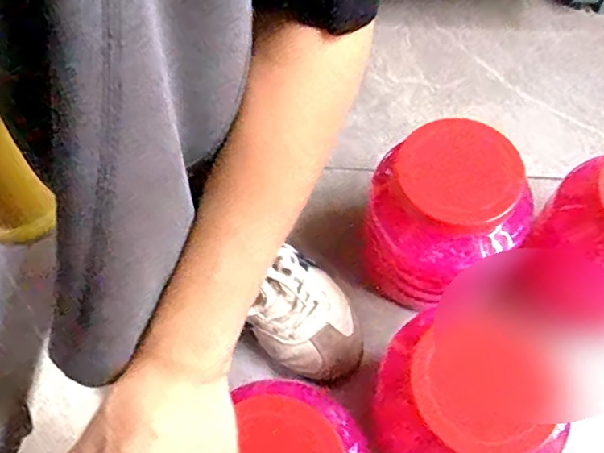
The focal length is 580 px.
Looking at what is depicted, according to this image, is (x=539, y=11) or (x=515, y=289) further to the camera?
(x=539, y=11)

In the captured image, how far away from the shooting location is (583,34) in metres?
0.667

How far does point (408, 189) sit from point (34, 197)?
34.3cm

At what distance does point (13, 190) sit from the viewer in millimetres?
536

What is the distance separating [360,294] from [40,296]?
314mm

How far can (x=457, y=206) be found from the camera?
42.6 cm

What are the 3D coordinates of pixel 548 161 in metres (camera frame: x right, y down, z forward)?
(0.256, -0.067, 0.599)

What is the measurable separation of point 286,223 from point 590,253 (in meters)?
0.261

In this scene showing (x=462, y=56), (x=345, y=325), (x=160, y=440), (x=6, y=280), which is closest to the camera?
(x=160, y=440)

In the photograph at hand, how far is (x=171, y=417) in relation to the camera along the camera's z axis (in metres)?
0.317

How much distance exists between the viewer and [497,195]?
41.8cm

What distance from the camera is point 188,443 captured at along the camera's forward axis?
1.050 feet

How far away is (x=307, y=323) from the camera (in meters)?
0.497

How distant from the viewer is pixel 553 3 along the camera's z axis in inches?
27.48

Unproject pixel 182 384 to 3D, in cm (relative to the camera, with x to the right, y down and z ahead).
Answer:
(-6.7, 8.8, 32.1)

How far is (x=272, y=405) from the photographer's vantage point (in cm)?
36.5

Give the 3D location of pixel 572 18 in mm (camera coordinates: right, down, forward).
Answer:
(321, -247, 685)

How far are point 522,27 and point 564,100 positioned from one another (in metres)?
0.108

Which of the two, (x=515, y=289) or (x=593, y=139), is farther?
(x=593, y=139)

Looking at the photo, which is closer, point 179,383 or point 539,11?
point 179,383

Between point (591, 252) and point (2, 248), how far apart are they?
21.30 inches

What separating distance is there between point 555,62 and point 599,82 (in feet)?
0.174

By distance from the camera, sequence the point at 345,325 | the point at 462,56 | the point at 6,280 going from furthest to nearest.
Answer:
1. the point at 462,56
2. the point at 6,280
3. the point at 345,325
